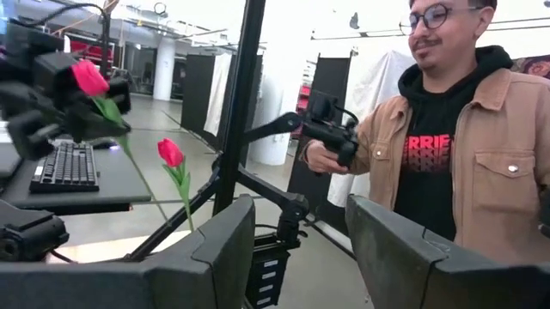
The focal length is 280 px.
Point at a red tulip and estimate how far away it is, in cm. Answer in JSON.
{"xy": [170, 154], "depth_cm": 51.5}
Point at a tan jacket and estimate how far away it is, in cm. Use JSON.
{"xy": [501, 146], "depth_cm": 51.0}
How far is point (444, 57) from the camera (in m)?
0.565
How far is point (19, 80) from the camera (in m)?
0.404
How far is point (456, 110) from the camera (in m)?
0.570
